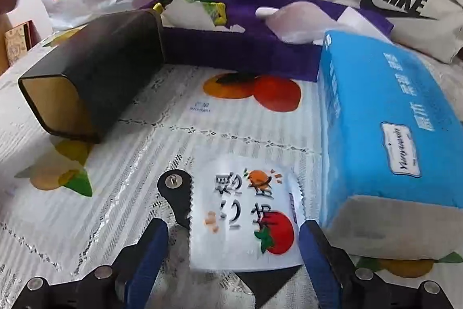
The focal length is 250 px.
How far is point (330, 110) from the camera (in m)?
0.133
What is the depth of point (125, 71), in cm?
17.3
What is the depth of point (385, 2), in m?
0.272
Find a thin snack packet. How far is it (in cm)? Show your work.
Position in the image: (247, 214)
Edge pixels: (190, 211), (304, 215)
Span in pixels = √((304 − 190)² + (215 − 211)²) = 114 px
True span ≈ 6.0 cm
Depth = focal length × true span / span in pixels = 250 × 6.0 / 114 = 13.2 cm
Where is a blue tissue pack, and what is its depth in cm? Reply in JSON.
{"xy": [406, 192], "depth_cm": 7.3}
